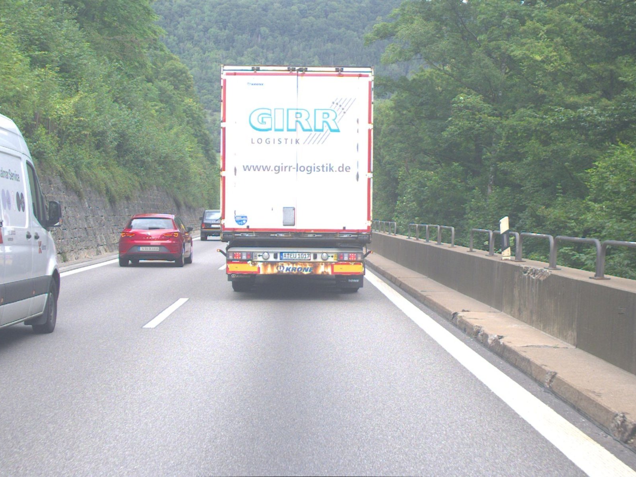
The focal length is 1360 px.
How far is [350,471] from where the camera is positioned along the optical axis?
802 cm

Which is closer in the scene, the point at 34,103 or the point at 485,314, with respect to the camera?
the point at 485,314

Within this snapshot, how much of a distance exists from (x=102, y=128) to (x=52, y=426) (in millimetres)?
38196

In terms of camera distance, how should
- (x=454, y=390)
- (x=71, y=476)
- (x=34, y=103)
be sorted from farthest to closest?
(x=34, y=103) → (x=454, y=390) → (x=71, y=476)

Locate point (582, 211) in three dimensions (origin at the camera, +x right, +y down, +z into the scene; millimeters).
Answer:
(7943, -800, 40873)

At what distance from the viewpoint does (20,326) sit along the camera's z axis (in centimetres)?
1411

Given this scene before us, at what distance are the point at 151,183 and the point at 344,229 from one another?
3899cm

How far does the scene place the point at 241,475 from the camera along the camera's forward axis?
786cm

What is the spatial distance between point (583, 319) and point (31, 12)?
33.5m

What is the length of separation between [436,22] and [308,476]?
5482 centimetres

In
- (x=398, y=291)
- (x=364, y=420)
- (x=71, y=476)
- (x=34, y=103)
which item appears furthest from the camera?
(x=34, y=103)

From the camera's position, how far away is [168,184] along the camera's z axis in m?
69.9

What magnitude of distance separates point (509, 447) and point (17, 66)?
3046 cm

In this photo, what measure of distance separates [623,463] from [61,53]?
134ft

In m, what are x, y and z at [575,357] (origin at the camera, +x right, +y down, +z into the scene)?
(2.49, 1.14, 13.15)

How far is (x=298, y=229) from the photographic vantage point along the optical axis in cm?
2208

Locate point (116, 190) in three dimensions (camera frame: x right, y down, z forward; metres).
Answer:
(-7.29, -1.72, 49.29)

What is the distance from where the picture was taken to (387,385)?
1209 centimetres

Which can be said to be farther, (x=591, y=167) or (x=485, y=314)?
(x=591, y=167)

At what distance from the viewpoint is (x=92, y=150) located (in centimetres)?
4401

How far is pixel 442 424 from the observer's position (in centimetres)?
989

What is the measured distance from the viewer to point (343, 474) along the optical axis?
7978mm

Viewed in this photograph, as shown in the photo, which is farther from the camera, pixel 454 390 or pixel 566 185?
pixel 566 185
